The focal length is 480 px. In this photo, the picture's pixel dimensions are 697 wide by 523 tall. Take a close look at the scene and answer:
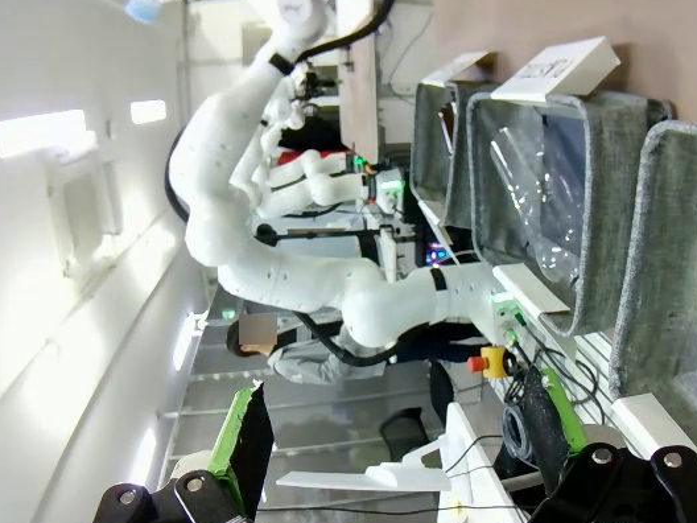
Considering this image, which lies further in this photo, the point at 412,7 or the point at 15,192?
the point at 412,7

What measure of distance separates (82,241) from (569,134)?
294.7 centimetres

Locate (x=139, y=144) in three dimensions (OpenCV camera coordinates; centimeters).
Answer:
(-181.2, -101.2, 380.5)

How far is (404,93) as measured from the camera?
2282 mm

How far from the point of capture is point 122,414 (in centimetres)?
300.1

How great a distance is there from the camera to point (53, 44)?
7.730 ft

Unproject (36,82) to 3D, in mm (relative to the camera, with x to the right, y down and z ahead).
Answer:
(-1795, -1028, 2205)

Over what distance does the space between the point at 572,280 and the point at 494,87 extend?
327mm

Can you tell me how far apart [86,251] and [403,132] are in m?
2.077

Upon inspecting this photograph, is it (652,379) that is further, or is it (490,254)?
(490,254)

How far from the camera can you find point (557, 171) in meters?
0.558

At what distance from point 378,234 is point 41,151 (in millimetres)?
1958

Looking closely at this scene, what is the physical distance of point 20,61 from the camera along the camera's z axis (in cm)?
202.5

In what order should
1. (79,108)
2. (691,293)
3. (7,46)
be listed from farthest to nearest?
(79,108)
(7,46)
(691,293)

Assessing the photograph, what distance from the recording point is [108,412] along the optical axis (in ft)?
9.245

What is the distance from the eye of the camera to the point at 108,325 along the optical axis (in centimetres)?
293.4

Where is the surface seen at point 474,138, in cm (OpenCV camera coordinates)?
(16.7, -16.6, 61.2)

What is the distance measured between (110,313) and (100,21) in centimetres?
217.4

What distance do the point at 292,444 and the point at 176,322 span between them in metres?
1.608

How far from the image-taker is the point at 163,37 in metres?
4.467

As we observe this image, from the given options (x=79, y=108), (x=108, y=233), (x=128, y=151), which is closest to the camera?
(x=79, y=108)

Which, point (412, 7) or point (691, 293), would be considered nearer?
point (691, 293)

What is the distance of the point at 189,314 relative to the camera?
15.976 ft
